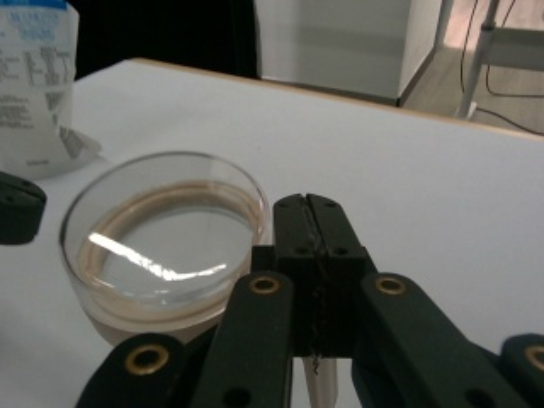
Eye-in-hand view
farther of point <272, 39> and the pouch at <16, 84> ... Point <272, 39>
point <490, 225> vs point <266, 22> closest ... Point <490, 225>
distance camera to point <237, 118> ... 42.0 cm
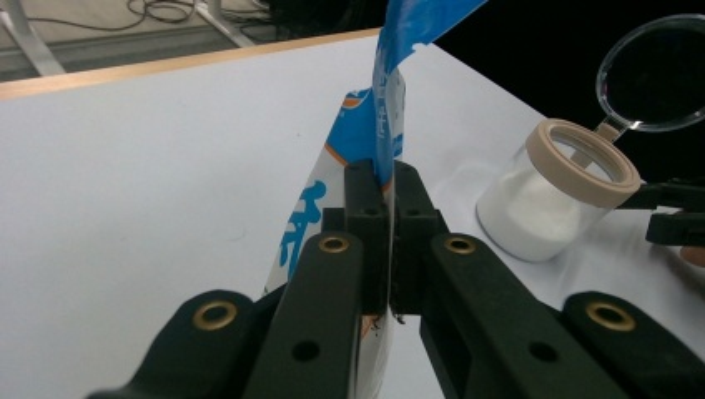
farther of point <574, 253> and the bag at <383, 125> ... Point <574, 253>
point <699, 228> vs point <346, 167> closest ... Point <346, 167>
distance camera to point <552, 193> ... 25.6 cm
